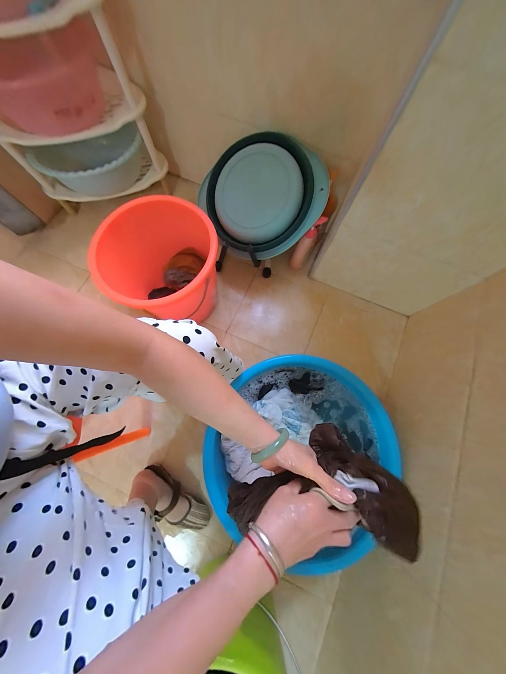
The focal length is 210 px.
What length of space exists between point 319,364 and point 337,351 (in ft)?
0.84

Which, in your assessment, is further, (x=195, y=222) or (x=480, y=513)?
(x=195, y=222)

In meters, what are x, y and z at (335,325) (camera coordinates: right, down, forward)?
(0.321, -0.044, 0.827)

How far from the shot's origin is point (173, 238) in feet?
2.05

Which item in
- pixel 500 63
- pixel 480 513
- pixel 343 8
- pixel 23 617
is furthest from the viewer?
pixel 343 8

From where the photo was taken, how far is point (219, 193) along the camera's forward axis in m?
0.67

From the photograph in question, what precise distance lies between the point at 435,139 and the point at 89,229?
120.8 centimetres

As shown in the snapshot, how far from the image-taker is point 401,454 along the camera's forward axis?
0.57m

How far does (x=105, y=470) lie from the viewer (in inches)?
26.65

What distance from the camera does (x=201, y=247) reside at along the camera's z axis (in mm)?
652

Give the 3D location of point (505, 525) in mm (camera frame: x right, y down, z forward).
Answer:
(396, 295, 334)

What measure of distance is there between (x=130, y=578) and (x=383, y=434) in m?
0.61

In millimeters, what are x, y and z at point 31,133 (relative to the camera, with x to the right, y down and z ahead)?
(-609, -560, 584)

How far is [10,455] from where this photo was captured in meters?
0.31

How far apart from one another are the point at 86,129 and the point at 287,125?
793 mm

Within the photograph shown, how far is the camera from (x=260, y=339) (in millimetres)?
799

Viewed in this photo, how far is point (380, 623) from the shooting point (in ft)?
1.49

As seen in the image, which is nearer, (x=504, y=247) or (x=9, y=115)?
(x=504, y=247)

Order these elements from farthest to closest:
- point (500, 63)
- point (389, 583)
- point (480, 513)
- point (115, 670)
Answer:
point (389, 583) > point (480, 513) > point (500, 63) > point (115, 670)

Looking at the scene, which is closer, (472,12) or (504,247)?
(472,12)

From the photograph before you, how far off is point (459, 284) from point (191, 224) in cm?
77.9

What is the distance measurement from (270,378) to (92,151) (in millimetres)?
1092

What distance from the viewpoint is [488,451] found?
1.304 ft
